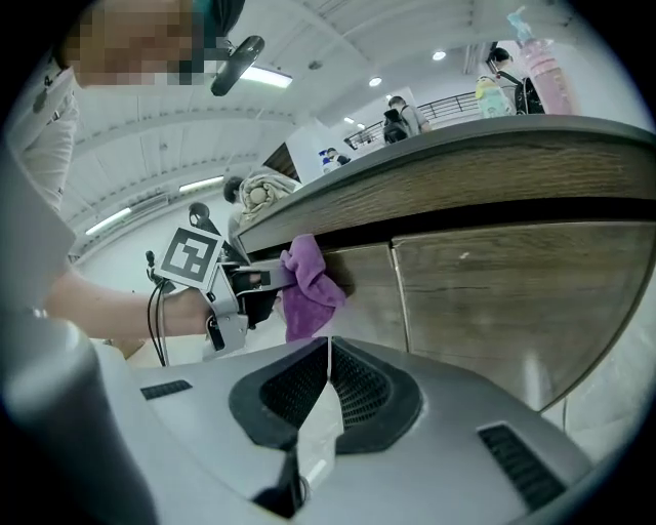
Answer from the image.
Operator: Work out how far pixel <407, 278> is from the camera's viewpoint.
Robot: around 17.2 cm
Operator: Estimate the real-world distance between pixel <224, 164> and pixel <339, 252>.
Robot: around 448.5 cm
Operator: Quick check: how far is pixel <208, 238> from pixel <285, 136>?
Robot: around 414.8 cm
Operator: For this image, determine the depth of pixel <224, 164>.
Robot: around 303.3 cm
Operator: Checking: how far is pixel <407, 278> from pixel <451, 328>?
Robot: around 9.8 cm
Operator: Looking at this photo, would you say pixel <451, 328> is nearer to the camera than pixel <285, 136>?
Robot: yes
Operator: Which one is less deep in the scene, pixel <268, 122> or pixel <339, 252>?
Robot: pixel <339, 252>
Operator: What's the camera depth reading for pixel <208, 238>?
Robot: around 15.2 cm
